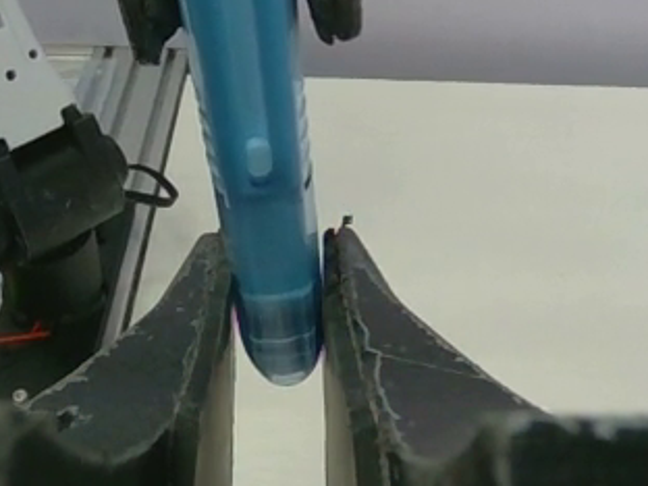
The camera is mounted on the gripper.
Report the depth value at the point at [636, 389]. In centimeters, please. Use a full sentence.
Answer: From where the picture was taken, the point at [636, 389] is about 57.0 centimeters away.
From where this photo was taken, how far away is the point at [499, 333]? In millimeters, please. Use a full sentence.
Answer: In camera coordinates, the point at [499, 333] has a depth of 598 millimeters.
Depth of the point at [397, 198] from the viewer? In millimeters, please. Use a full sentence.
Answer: Seen from the camera, the point at [397, 198] lies at a depth of 689 millimeters.
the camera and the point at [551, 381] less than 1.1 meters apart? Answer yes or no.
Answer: yes
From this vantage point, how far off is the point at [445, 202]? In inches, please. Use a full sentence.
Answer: In this image, the depth of the point at [445, 202] is roughly 27.0 inches.
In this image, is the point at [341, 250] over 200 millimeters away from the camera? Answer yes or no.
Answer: no
